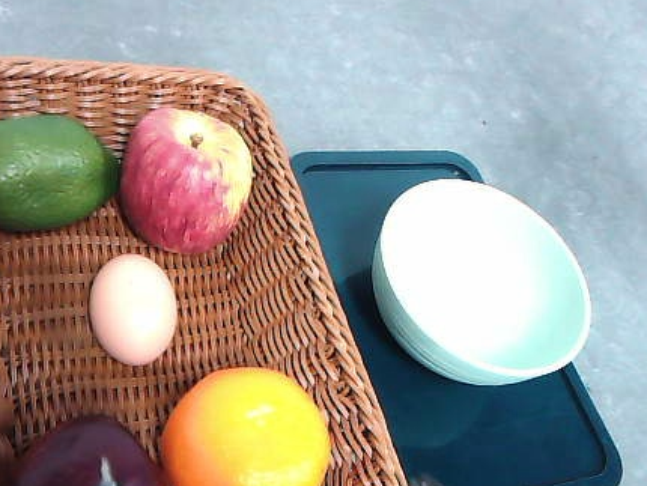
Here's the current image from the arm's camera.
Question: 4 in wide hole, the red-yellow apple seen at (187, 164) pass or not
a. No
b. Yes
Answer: b

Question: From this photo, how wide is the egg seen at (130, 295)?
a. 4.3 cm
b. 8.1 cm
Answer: a

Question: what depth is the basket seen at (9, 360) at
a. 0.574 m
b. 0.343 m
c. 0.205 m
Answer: b

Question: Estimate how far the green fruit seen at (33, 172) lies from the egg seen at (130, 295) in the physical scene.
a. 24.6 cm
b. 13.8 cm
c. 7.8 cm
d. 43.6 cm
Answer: c

